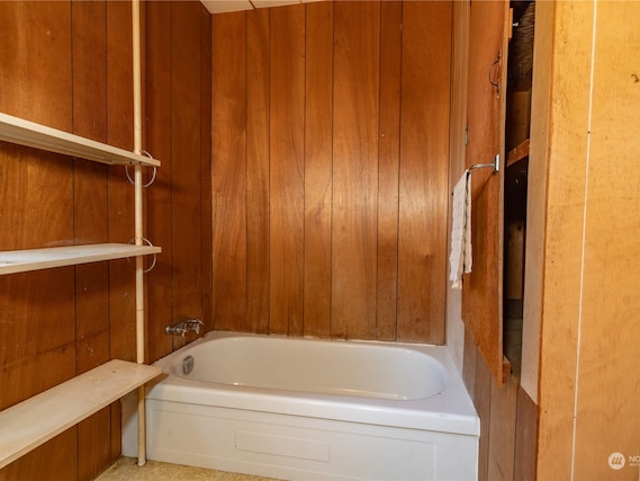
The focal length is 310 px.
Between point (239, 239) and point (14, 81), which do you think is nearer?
point (14, 81)

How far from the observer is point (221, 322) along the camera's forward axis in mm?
2049

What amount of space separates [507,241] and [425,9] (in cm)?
147

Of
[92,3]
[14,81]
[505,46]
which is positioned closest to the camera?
[505,46]

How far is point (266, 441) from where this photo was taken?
125cm

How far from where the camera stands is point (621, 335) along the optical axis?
0.57 m

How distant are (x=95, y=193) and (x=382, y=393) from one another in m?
1.66

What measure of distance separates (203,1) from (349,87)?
0.99 m

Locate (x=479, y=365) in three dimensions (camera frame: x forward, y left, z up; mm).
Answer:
(1088, -569, -443)

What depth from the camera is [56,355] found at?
113cm

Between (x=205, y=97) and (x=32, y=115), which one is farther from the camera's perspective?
(x=205, y=97)

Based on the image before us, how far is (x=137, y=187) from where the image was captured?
1.35 meters

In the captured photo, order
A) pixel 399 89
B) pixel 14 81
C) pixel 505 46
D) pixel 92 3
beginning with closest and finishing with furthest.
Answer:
pixel 505 46 < pixel 14 81 < pixel 92 3 < pixel 399 89

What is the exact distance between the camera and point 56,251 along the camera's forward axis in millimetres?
1042

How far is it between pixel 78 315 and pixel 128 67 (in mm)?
1054

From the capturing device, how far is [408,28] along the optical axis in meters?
1.69

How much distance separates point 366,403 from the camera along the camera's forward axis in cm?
115

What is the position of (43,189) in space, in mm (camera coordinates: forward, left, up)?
(1086, 924, 170)

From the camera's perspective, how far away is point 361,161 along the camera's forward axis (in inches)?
70.4

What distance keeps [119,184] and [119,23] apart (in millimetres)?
670

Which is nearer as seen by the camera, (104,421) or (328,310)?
(104,421)

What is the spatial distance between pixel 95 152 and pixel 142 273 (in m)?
0.52

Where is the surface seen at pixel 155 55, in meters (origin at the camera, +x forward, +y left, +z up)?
(1.56, 0.80, 0.90)
